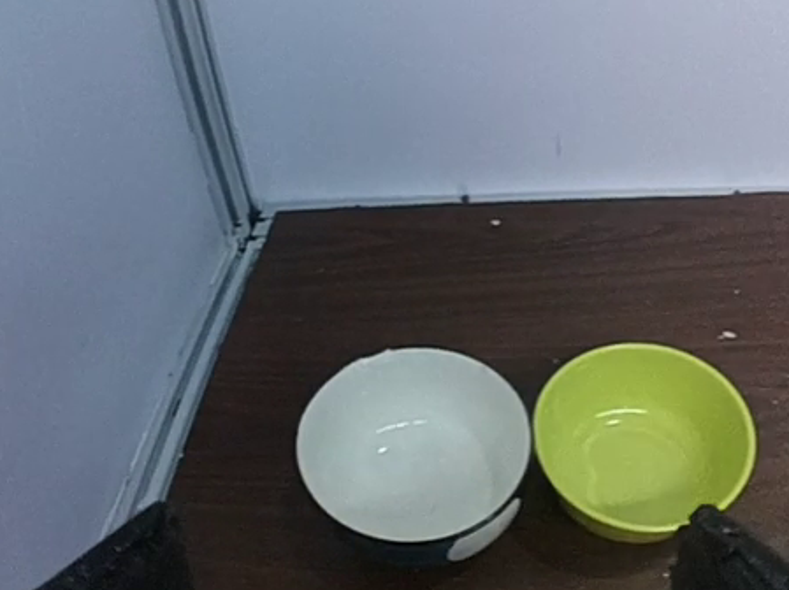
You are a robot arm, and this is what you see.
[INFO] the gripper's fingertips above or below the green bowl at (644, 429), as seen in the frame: below
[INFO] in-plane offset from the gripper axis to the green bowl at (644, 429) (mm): 120 to the right, 138 down
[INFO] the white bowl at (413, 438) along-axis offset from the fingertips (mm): 177
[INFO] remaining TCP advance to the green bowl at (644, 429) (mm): 175
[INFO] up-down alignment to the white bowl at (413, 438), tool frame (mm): 141 down
